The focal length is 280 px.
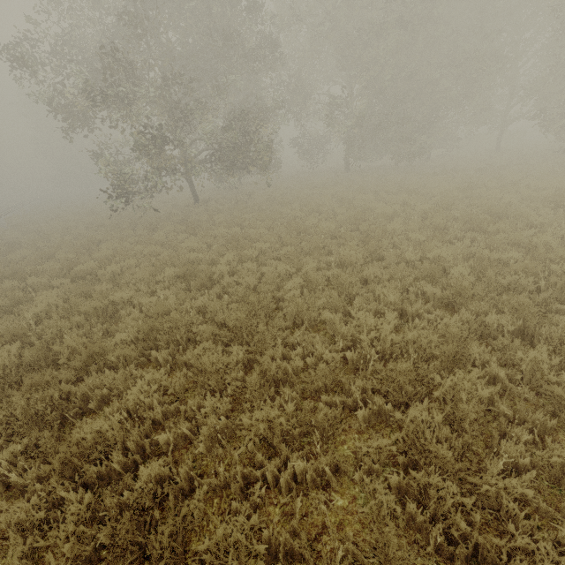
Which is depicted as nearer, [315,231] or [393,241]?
[393,241]

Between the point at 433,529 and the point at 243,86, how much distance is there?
78.5 ft

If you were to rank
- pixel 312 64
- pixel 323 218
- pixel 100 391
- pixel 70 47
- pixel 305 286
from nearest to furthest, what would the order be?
1. pixel 100 391
2. pixel 305 286
3. pixel 323 218
4. pixel 70 47
5. pixel 312 64

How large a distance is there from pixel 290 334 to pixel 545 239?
655cm

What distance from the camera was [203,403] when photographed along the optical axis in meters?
4.14

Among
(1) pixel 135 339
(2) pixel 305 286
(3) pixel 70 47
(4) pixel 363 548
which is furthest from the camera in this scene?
(3) pixel 70 47

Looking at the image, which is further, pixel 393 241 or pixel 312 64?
pixel 312 64

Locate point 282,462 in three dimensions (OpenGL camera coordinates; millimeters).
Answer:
(-5, -2072, -3258)

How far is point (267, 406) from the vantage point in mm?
3539

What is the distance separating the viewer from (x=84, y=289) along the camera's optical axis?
809 centimetres

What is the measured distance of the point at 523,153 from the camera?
21484mm

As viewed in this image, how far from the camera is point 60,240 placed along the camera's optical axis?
46.7ft

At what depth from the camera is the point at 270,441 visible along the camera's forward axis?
345 cm

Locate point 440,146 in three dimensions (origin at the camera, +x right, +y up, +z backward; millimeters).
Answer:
(15277, 13149, -27234)

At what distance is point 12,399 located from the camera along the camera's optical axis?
12.9ft

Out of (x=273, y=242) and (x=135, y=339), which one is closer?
(x=135, y=339)

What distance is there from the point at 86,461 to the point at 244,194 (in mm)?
19081

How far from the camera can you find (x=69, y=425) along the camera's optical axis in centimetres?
415

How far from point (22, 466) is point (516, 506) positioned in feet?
18.1

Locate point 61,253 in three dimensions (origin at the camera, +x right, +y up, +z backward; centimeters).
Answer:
(-909, 118, -1161)

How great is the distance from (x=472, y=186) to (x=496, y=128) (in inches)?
805

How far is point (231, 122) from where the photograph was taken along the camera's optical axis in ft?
52.1

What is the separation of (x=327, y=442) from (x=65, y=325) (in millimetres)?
6175
